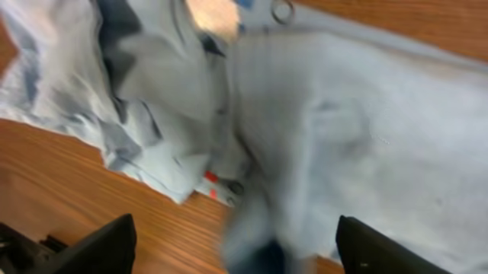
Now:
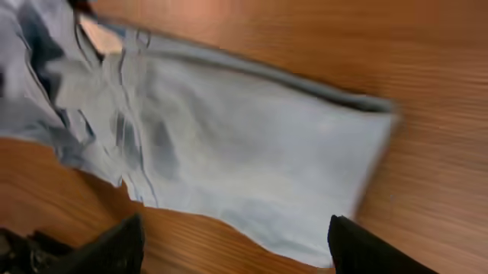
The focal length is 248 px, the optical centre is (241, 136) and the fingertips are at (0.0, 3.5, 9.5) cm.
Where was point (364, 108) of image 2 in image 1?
out of view
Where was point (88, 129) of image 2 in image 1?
[153, 129]
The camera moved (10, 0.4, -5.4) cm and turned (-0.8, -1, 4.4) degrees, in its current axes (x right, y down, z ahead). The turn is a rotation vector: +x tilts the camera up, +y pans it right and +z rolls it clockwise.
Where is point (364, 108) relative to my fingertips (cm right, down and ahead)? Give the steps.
Match in image 1: out of view, so can't triangulate
Depth ≈ 17.1 cm
Right of the camera = (x - centre x) · depth / focal length = (364 - 241) · 17.1 / 248 = 8.5 cm
Down from the camera = (y - centre y) · depth / focal length = (108 - 136) · 17.1 / 248 = -1.9 cm
From the fingertips = (right, down, depth) - fingertips = (8.5, -1.9, 17.1) - (0.0, 3.5, 9.5) = (8.5, -5.4, 7.6) cm
Between the fingers? no
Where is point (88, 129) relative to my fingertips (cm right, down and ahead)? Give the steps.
Match in image 1: (153, 129)
Lens distortion: small
With the camera's turn undone = (153, 129) rotated by (0.8, 1, -4.4) degrees = (157, 132)
Disparity in x = 157 - 88 = 69 px
Pixels from centre = 157 - 241 = -84 px
Depth = (focal length · move right - pixels from centre · move ahead) / disparity = (248 · 10 - (-84) · (-5.4)) / 69 = (2480 - 453.6) / 69 = 2026.4 / 69 = 29.4 cm
Right of the camera ≈ -18.4 cm
Down from the camera ≈ -0.8 cm
From the fingertips = (right, down, depth) - fingertips = (-18.4, -0.8, 29.4) - (0.0, 3.5, 9.5) = (-18.4, -4.3, 19.9) cm
Between the fingers? no
